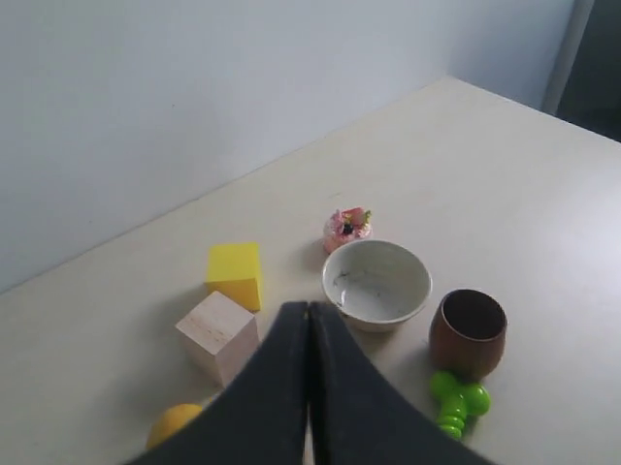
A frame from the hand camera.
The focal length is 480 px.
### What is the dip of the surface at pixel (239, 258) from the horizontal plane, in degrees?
0

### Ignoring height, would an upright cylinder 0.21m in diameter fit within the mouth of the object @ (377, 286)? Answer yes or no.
no

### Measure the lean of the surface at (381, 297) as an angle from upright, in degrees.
87

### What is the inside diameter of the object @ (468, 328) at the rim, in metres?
0.06

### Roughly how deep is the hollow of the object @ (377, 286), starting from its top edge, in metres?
0.05

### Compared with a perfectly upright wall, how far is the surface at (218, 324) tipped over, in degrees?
89

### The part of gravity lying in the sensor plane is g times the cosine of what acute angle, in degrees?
43

